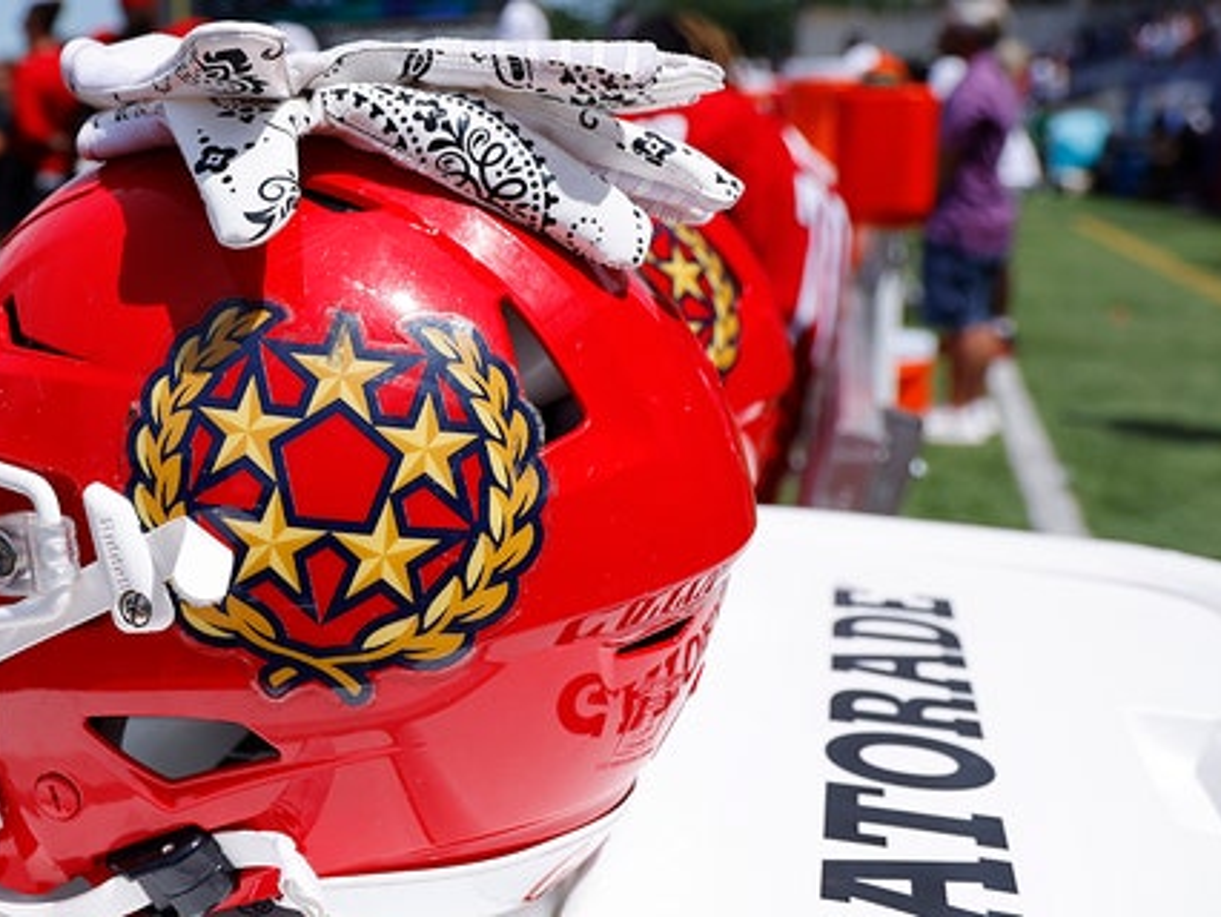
Q1. What is the distance between the camera and the gold laurel wreath at (448, 600)? Reply in plain English.
A1. About 678 mm.

Q2. Is it more than 320 mm from the camera to pixel (27, 376)? (yes/no)
A2. yes

Q3. What's the straight distance from the metal facemask clip at (153, 563) over to the gold laurel wreath at (448, 600)? Reply in plain English.
A3. Around 93 mm.

